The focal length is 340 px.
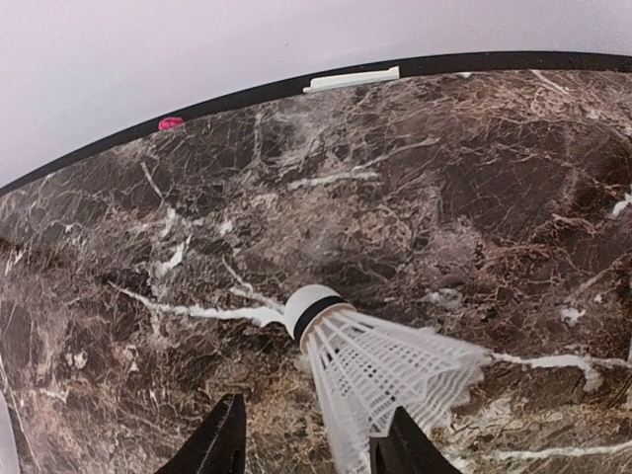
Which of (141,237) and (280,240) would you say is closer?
(280,240)

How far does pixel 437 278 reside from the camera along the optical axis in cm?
14.2

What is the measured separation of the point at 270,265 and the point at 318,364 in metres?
0.056

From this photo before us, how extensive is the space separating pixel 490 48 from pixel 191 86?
8.38 inches

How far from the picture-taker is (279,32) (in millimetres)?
184

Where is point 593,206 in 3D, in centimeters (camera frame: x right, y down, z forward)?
(14.2, -1.5, 12.6)

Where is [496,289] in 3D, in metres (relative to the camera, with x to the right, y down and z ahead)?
(0.083, 0.023, 0.132)

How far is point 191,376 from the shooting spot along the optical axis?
16.1 cm

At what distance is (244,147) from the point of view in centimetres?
19.7

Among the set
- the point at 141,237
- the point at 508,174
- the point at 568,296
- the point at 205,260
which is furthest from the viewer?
the point at 141,237

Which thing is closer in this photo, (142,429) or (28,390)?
(142,429)

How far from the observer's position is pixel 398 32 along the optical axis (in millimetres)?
178

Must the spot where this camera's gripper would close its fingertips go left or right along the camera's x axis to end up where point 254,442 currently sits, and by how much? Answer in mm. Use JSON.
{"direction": "left", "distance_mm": 26}

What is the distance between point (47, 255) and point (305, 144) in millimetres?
239

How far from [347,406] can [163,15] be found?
0.234 meters

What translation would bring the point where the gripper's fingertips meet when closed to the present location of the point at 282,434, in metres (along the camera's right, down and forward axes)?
(-0.012, 0.039, 0.046)

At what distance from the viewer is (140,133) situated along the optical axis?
0.247 m

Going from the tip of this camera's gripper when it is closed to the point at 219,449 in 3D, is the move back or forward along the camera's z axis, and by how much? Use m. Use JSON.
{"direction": "back", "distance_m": 0.024}

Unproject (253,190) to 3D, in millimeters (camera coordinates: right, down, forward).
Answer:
(-30, -26, 185)

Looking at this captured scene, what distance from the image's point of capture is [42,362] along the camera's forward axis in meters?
0.201

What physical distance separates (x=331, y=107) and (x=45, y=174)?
1.011ft

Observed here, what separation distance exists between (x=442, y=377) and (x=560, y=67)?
0.202 meters

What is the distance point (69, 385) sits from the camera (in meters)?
0.186

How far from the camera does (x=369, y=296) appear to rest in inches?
5.85

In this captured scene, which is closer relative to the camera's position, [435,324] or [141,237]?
[435,324]

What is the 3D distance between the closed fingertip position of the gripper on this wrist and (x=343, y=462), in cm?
6.0

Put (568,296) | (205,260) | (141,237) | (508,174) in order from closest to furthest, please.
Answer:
(568,296)
(508,174)
(205,260)
(141,237)
